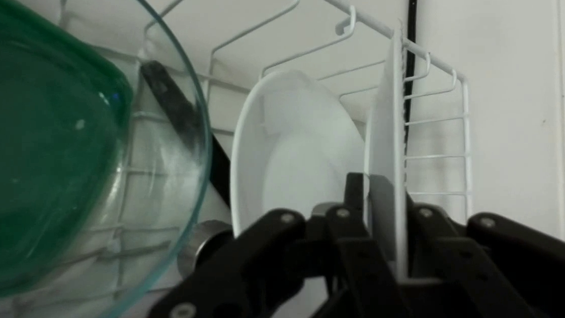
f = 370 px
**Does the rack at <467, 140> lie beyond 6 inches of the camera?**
yes

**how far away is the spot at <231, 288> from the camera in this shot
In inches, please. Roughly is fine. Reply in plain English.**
Its depth is about 4 inches.

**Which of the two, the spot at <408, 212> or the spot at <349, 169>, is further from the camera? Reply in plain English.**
Farther: the spot at <349, 169>

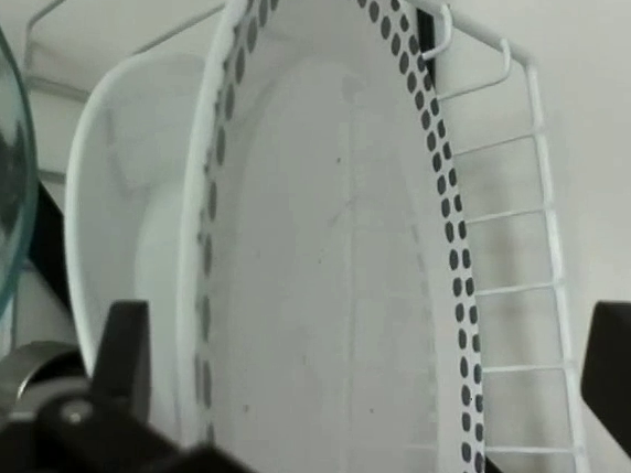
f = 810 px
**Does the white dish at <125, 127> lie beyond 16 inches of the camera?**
no

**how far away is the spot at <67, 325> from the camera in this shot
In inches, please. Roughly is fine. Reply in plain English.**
Its depth is about 10 inches.

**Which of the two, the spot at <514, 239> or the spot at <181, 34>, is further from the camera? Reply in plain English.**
Farther: the spot at <514, 239>

